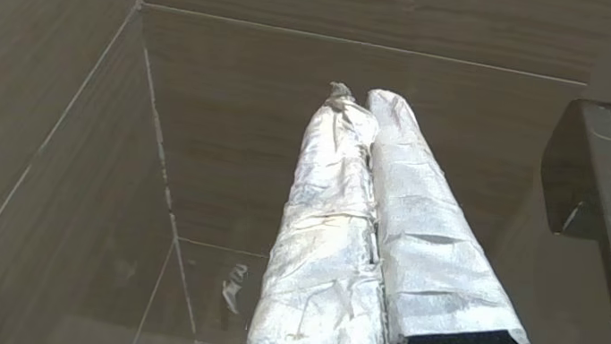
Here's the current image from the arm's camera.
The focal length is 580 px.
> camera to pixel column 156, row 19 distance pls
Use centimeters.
Around 41.5 cm.
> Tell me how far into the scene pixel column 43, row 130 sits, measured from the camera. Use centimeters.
Depth: 33.8 cm.
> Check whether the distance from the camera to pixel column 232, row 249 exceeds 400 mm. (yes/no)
Yes
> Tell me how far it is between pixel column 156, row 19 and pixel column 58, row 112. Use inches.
Straight line: 4.2 in.
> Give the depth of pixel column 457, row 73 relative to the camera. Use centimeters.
The depth is 42.8 cm.
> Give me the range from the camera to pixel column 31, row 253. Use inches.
Around 13.8 in.
